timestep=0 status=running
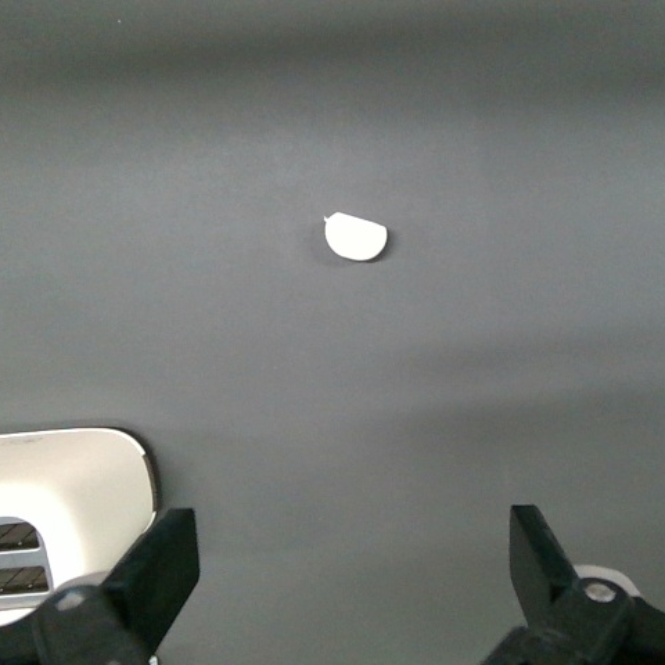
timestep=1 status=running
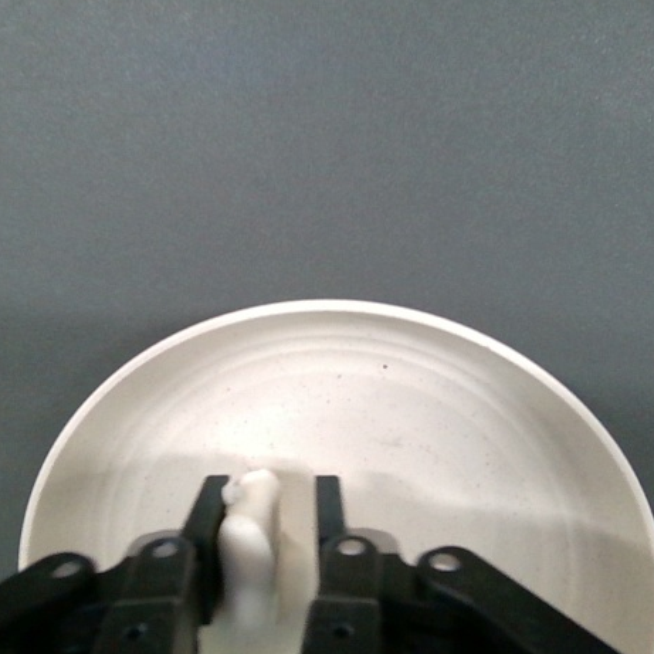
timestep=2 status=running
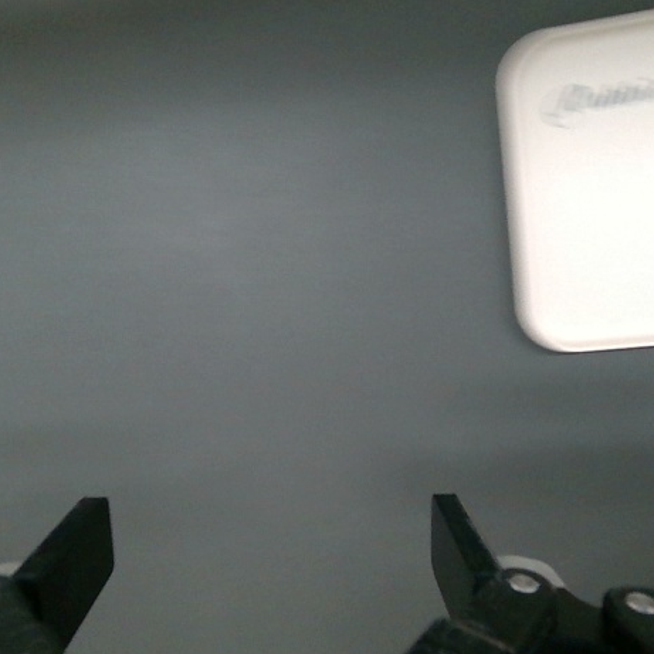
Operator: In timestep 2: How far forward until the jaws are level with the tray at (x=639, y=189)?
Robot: approximately 22.2 cm
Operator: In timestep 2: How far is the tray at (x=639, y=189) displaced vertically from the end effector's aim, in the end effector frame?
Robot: 13.5 cm up
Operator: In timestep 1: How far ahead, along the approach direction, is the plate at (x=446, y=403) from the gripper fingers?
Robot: approximately 1.4 cm
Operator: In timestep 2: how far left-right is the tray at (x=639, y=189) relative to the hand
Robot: 23.6 cm to the right
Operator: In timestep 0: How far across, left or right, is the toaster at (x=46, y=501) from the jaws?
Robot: 27.9 cm to the left
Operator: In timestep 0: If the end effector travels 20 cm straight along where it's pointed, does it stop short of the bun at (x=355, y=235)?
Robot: yes
